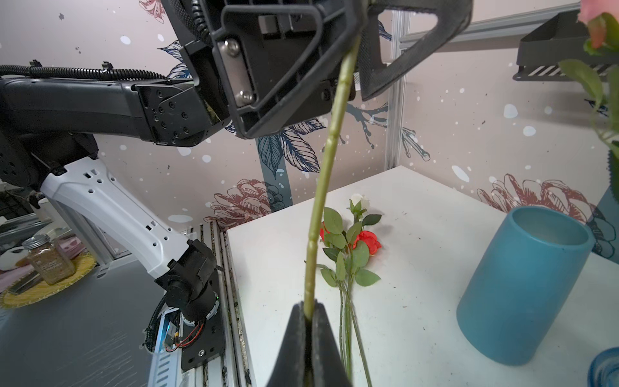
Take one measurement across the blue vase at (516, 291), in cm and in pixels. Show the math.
Real size ~ 22.0 cm
Opposite edges: (483, 354), (559, 212)
Apparent size = sqrt((559 - 483)**2 + (354 - 212)**2) = 161 px
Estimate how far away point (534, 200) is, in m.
0.54
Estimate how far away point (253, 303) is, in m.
0.46
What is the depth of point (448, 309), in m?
0.40
